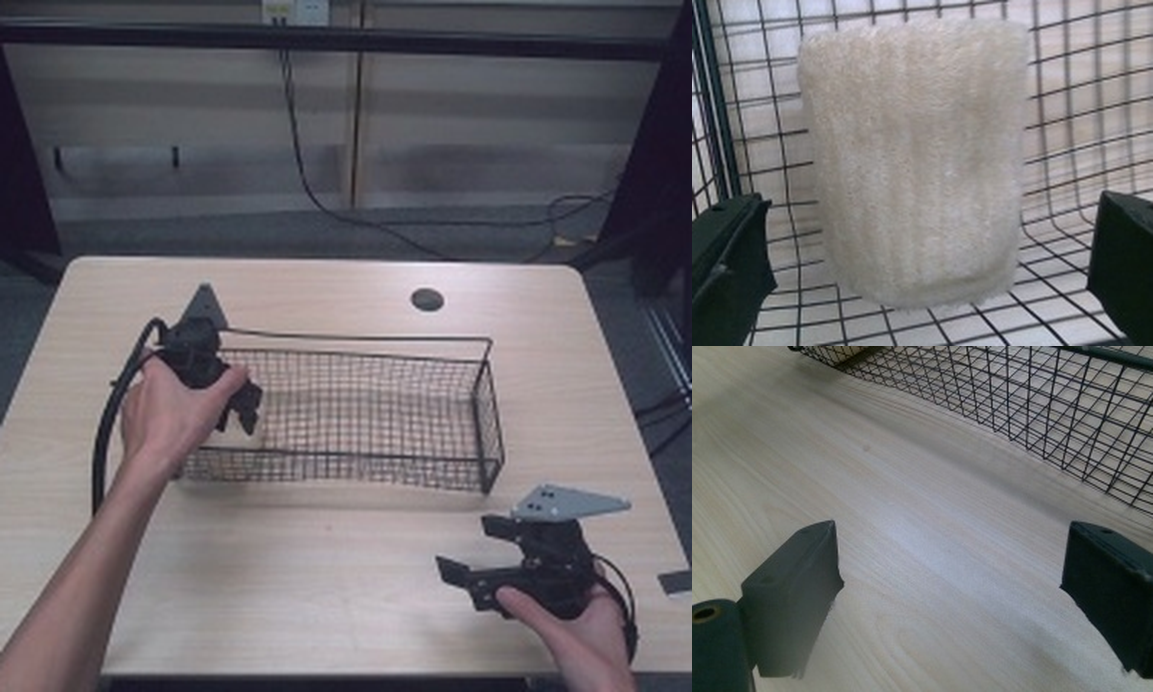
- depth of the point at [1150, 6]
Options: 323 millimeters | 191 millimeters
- 191 millimeters
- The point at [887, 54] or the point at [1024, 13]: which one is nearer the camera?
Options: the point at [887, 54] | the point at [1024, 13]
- the point at [887, 54]
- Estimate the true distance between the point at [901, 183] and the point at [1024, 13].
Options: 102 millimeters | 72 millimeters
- 102 millimeters
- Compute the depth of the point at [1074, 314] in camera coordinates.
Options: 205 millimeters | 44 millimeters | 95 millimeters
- 205 millimeters
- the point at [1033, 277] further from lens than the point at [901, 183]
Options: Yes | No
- Yes
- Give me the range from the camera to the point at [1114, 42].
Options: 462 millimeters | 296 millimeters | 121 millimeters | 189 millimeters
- 189 millimeters
